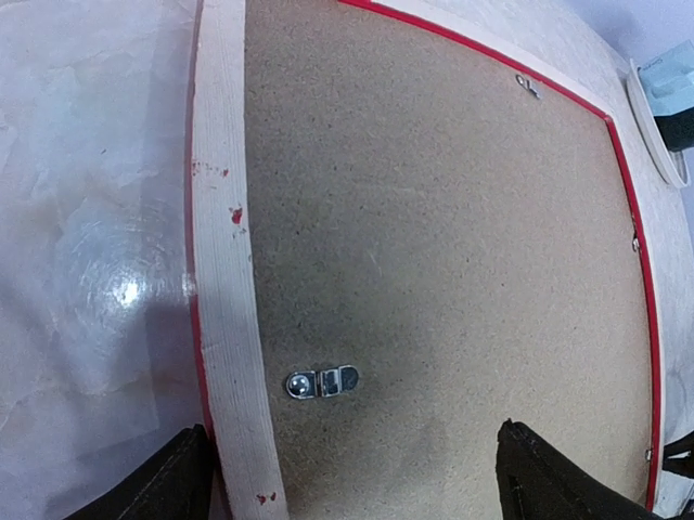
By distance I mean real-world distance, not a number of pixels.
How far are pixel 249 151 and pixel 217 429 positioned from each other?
0.283ft

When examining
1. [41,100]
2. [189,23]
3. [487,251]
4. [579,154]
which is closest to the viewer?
[41,100]

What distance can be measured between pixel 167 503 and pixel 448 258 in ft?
0.420

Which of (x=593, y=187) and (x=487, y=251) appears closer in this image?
(x=487, y=251)

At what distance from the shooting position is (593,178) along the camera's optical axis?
0.232 meters

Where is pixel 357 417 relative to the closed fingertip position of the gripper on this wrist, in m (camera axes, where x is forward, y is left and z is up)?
(0.026, -0.002, -0.001)

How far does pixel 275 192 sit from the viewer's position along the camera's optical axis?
4.77 inches

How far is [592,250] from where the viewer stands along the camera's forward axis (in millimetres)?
211

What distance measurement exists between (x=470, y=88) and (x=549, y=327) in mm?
130

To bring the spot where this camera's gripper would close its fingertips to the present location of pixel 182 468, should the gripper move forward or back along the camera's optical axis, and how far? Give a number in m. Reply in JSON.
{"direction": "back", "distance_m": 0.018}

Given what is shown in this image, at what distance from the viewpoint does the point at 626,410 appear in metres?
0.211

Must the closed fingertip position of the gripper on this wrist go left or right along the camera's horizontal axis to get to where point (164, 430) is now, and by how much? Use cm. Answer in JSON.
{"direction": "left", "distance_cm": 5.4}

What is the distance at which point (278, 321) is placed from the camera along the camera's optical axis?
0.114 metres

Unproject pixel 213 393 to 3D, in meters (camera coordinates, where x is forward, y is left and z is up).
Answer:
(0.097, 0.037, -0.037)

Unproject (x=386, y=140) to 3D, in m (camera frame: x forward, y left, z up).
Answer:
(0.147, -0.015, 0.048)

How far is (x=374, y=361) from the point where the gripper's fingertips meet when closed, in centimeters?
3.7

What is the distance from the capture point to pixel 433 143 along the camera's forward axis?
6.23 inches

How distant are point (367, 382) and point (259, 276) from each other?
0.050 metres

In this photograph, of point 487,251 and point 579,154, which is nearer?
point 487,251

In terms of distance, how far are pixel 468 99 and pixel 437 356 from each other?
128 mm

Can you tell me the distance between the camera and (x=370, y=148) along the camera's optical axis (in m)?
0.142

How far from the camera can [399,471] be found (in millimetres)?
123

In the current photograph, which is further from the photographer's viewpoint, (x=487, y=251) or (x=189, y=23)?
(x=487, y=251)

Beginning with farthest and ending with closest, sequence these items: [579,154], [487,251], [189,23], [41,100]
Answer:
[579,154] → [487,251] → [189,23] → [41,100]

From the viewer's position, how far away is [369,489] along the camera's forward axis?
0.116 m

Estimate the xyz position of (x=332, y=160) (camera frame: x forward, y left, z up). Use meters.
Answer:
(0.134, 0.006, 0.036)

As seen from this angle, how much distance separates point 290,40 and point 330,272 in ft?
0.308
